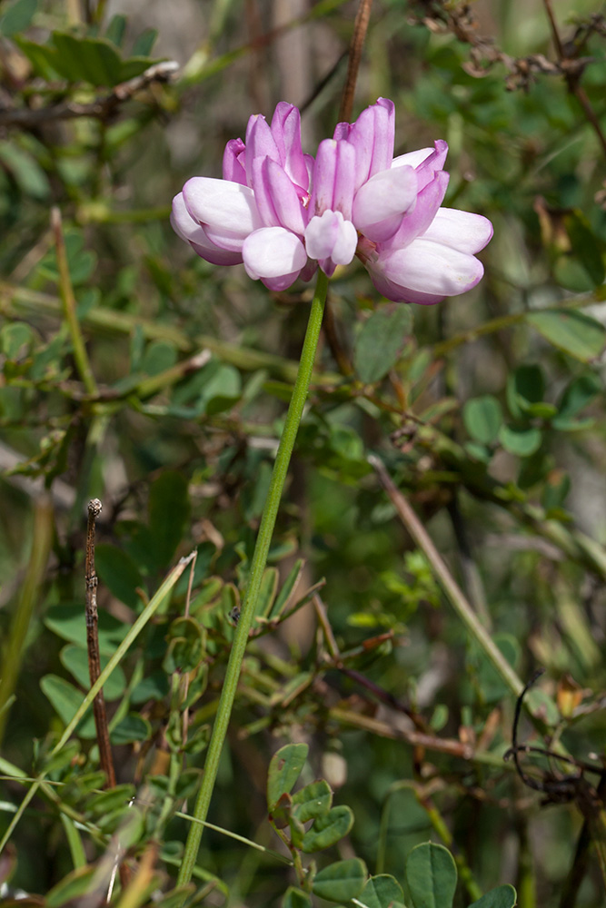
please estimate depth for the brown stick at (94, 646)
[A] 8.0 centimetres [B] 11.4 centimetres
[B] 11.4 centimetres
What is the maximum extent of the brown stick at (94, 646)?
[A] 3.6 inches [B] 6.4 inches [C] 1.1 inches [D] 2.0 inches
[C] 1.1 inches
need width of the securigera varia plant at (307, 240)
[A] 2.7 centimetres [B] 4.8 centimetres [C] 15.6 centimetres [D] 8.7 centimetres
[A] 2.7 centimetres
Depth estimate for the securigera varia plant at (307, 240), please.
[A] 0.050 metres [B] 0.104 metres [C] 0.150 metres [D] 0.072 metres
[B] 0.104 metres
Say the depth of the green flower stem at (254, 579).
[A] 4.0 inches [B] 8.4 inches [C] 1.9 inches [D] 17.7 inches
[A] 4.0 inches
